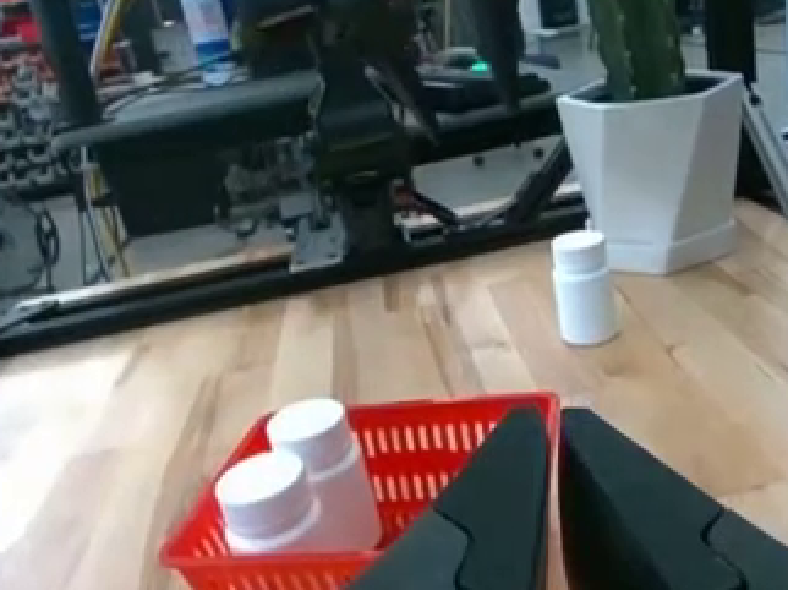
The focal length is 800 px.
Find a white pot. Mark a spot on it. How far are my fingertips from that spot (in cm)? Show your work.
Where the fingertips would meet: at (552, 442), depth: about 11.0 cm
White pot: at (654, 148), depth: about 58.6 cm
Forward = object depth - fingertip depth = 58.6 - 11.0 = 47.6 cm
Right of the fingertips: about 12.0 cm
Down from the fingertips: about -13.4 cm
Straight-line distance = sqrt(forward^2 + right^2 + down^2) = sqrt(47.6^2 + 12.0^2 + (-13.4)^2) = 50.9 cm
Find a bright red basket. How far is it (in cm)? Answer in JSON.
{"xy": [419, 439], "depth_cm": 37.4}
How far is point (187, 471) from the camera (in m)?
0.476
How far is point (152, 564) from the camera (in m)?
0.400
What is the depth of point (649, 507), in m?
0.075
